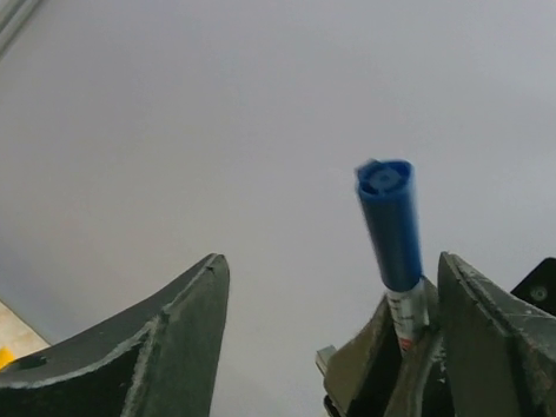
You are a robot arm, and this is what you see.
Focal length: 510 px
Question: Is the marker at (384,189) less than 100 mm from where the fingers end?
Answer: yes

